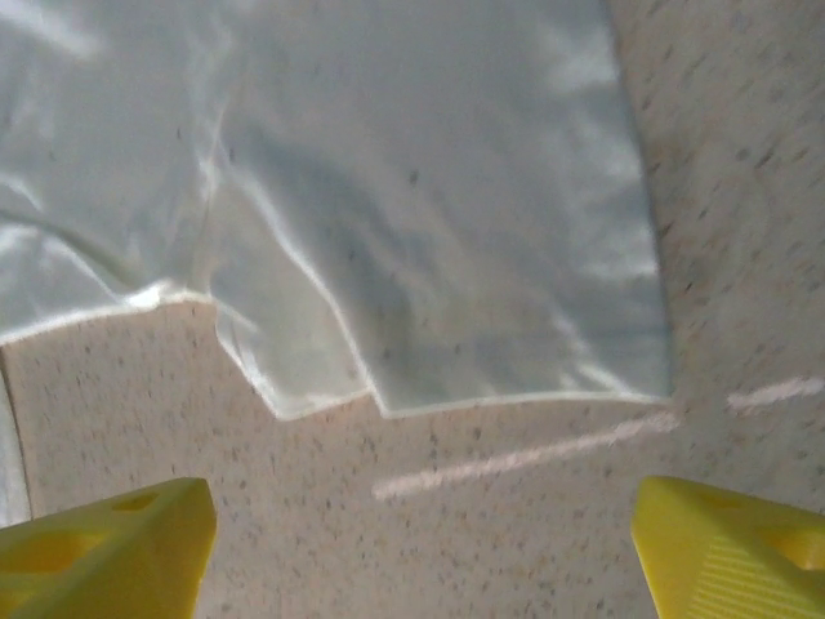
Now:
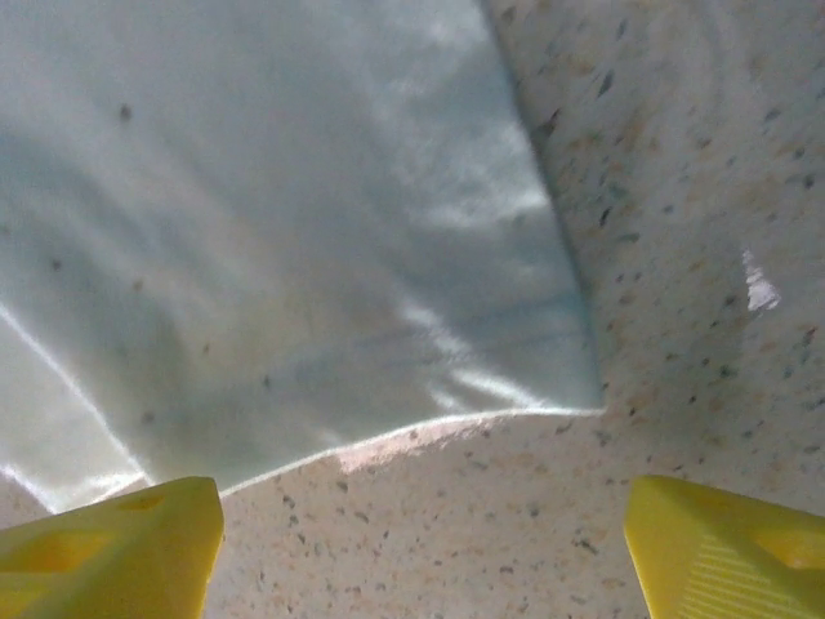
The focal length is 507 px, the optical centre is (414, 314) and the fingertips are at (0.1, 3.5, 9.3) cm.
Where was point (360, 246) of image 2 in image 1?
[536, 278]
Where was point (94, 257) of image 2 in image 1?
[372, 255]
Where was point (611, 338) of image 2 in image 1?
[680, 360]
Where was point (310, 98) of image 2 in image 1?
[529, 190]
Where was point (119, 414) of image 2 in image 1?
[369, 349]
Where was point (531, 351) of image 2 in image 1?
[630, 358]
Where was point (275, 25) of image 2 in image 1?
[519, 148]
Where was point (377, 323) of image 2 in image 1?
[534, 325]
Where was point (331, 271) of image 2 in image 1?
[514, 289]
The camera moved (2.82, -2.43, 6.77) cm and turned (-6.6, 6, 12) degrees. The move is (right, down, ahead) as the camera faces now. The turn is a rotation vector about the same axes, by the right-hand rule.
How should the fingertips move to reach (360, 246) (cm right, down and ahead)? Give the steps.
In image 1: (536, 278)
Lens distortion: small
Without the rotation = (536, 278) rotated by (6.6, -6, -12) degrees = (467, 201)
Disparity in x = 467 − 360 = 107 px
Pixels from centre = 467 − 414 = 53 px
Depth = (focal length × move right − pixels from centre × move ahead) / disparity = (507 × 2.82 − 53 × 6.77) / 107 = (1429.74 − 358.81) / 107 = 1070.93 / 107 = 10.0 cm
Right of the camera = (x − centre x) × depth / focal length = (360 − 414) × 10.0 / 507 = -1.1 cm
Down from the camera = (y − centre y) × depth / focal length = (246 − 314) × 10.0 / 507 = -1.3 cm
Offset = (right, down, depth) − fingertips = (-1.1, -1.3, 10.0) − (0.1, 3.5, 9.3) = (-1.2, -4.8, 0.7) cm
If I closed now, would that point be between the fingertips? no
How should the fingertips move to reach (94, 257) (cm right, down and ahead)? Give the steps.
In image 1: (372, 255)
Lens distortion: small
Without the rotation = (372, 255) rotated by (6.6, -6, -12) degrees = (299, 210)
Disparity in x = 299 − 94 = 205 px
Pixels from centre = 299 − 414 = -115 px
Depth = (focal length × move right − pixels from centre × move ahead) / disparity = (507 × 2.82 − (-115) × 6.77) / 205 = (1429.74 − (-778.55)) / 205 = 2208.29 / 205 = 10.8 cm
Right of the camera = (x − centre x) × depth / focal length = (94 − 414) × 10.8 / 507 = -6.8 cm
Down from the camera = (y − centre y) × depth / focal length = (257 − 314) × 10.8 / 507 = -1.2 cm
Offset = (right, down, depth) − fingertips = (-6.8, -1.2, 10.8) − (0.1, 3.5, 9.3) = (-6.9, -4.7, 1.5) cm
If I closed now, would that point be between the fingertips? no
